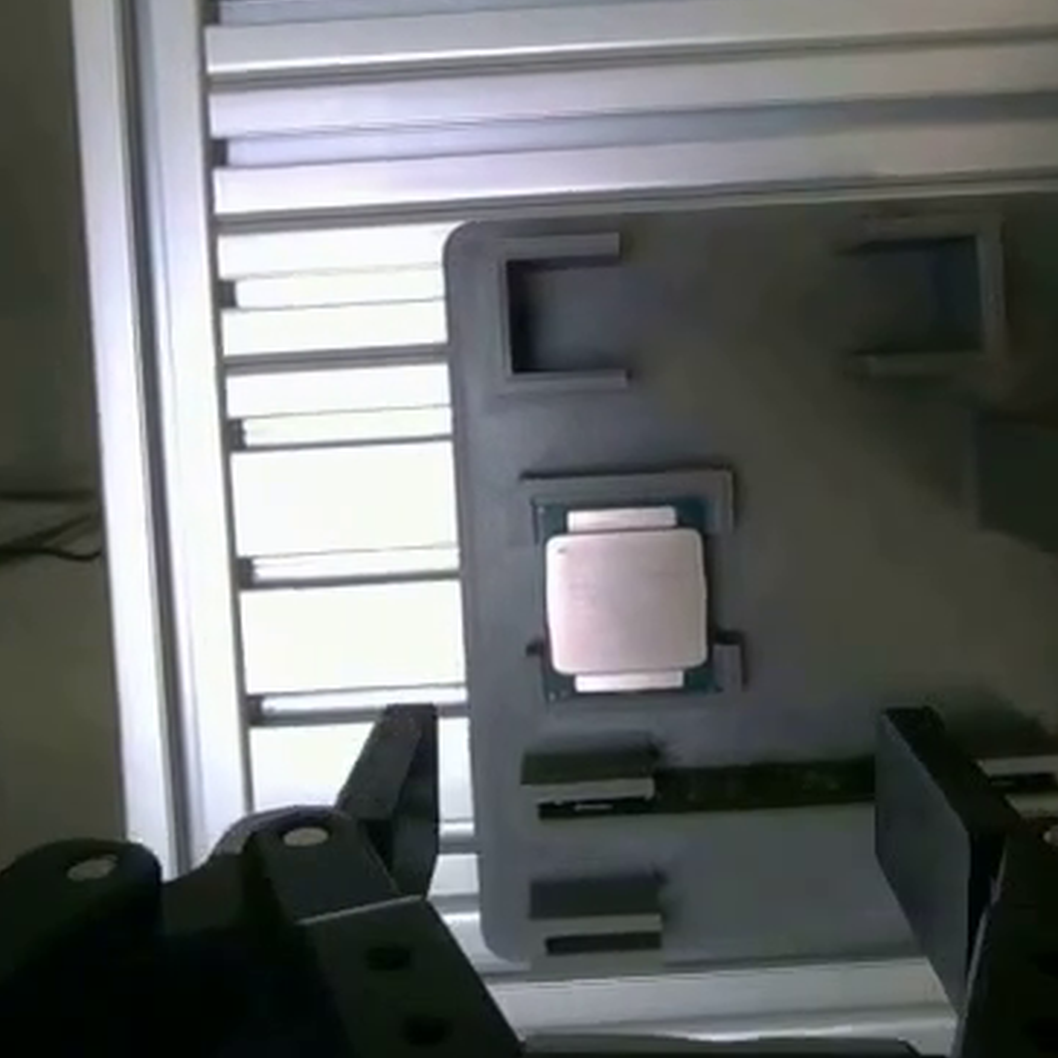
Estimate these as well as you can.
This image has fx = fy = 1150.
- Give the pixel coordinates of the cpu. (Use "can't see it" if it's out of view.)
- x=626, y=600
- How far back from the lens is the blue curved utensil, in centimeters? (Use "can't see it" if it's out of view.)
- can't see it
